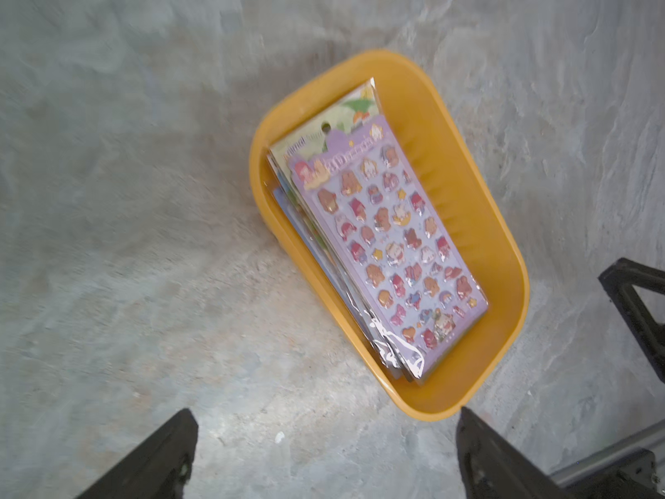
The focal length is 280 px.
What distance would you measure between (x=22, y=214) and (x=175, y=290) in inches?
3.89

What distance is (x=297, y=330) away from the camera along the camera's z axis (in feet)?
0.77

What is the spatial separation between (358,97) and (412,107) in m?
0.05

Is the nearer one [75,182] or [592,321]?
[75,182]

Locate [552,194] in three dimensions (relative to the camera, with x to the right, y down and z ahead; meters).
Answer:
(0.279, -0.065, 0.357)

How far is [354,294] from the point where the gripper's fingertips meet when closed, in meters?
0.13

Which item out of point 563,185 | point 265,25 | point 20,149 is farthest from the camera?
point 563,185

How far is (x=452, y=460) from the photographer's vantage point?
0.938 ft

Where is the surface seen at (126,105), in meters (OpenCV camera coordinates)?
(-0.145, -0.095, 0.198)

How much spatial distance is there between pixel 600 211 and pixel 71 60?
586 millimetres

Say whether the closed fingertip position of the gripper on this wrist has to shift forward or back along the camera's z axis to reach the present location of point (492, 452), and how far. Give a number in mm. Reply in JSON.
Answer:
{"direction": "back", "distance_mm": 21}

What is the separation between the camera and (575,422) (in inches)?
14.06

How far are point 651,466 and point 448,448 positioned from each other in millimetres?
348

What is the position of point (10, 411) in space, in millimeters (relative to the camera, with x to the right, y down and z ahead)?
(-200, 94, 168)

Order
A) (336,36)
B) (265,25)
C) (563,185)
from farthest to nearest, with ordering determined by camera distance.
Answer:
(563,185)
(336,36)
(265,25)

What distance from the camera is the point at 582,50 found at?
0.39 meters

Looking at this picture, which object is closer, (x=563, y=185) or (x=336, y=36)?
(x=336, y=36)

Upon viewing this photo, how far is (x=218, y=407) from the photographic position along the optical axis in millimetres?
210

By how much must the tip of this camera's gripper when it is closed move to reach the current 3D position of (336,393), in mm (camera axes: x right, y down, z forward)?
(4, 66, 150)

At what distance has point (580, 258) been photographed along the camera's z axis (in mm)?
372

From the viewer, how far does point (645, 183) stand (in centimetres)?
43.2

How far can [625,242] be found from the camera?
1.346 feet

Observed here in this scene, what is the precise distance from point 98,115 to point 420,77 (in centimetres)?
23.1

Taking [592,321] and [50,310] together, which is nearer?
[50,310]

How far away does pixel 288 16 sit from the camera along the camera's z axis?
242 millimetres

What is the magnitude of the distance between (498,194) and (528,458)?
12.30 inches

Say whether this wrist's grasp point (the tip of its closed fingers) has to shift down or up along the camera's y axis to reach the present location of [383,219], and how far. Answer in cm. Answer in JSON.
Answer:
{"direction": "up", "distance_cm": 7.5}
